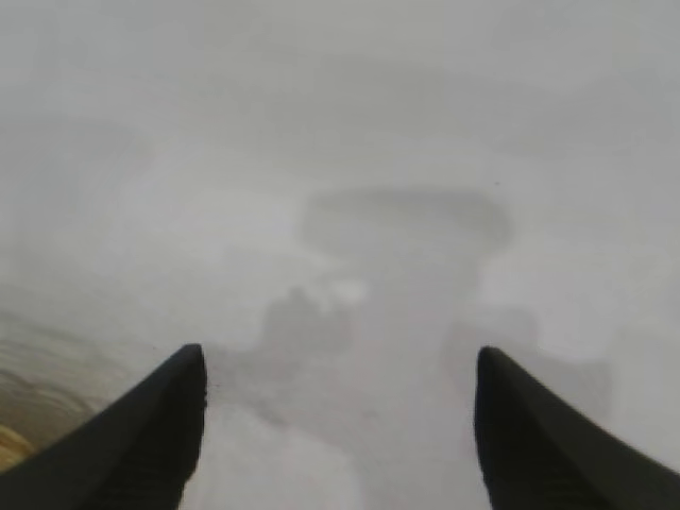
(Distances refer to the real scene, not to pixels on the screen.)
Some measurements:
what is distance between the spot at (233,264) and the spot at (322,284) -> 4.2 centimeters.
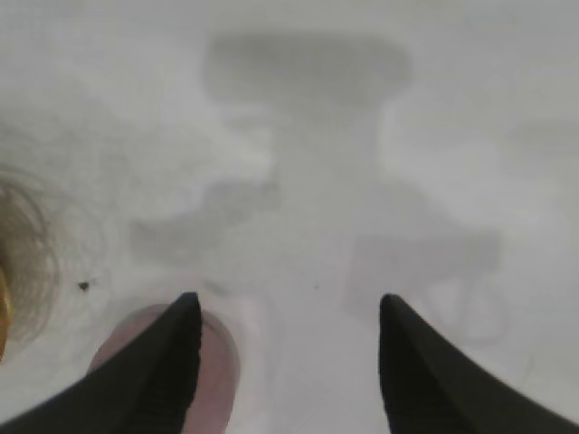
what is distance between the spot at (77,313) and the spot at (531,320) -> 21.8 centimeters.
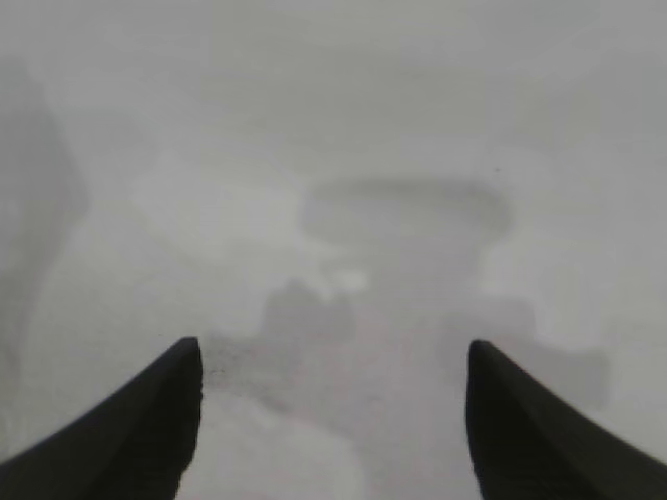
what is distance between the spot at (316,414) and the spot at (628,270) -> 14.6 centimeters.
